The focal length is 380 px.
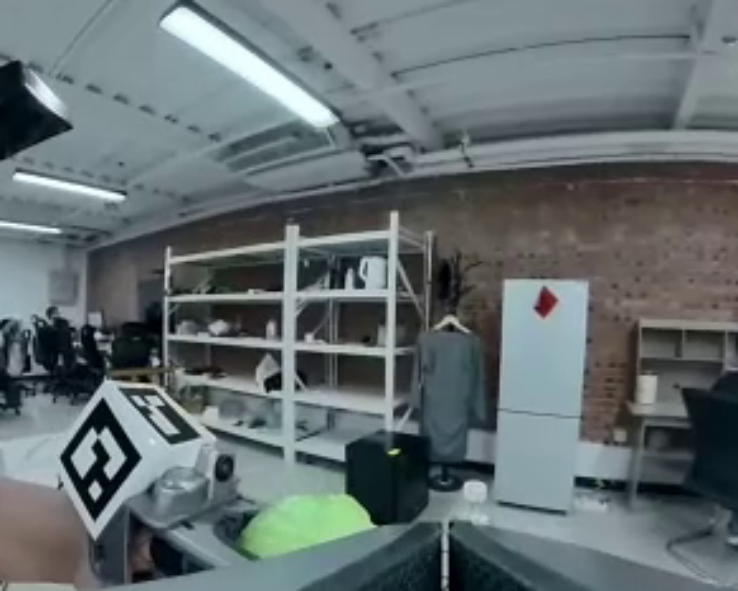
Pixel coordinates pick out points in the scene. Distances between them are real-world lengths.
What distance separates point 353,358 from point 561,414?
1985 millimetres

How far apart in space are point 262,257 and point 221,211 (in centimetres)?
141.1

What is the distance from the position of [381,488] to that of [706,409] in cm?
177.6

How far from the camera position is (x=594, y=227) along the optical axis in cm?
255.4

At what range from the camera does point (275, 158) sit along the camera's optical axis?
3.354 metres

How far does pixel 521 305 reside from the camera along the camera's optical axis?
7.306 ft

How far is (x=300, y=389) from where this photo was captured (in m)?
3.334

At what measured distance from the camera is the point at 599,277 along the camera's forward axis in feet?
8.228

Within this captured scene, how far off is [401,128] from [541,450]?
250.5cm

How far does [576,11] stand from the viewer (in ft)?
5.243

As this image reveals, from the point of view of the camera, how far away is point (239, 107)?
2983 millimetres

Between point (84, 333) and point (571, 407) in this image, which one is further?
point (84, 333)

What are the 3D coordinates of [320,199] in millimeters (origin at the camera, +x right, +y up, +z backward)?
(-505, 992, -3980)

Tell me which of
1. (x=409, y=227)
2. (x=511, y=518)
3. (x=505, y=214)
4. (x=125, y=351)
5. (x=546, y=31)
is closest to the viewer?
(x=546, y=31)

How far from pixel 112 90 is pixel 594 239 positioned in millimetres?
3804

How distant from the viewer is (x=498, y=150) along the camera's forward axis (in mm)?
2605

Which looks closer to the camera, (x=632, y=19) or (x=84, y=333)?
(x=632, y=19)

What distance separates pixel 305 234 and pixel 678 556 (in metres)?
4.090

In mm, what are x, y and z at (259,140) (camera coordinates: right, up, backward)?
(-952, 1328, -3249)

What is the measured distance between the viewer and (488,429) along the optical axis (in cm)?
278.8

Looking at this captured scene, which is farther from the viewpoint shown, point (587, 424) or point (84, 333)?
point (84, 333)

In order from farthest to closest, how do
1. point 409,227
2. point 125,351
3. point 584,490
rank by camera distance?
point 125,351 > point 409,227 > point 584,490

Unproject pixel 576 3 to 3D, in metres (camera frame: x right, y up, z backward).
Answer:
(0.979, 1.528, -1.547)
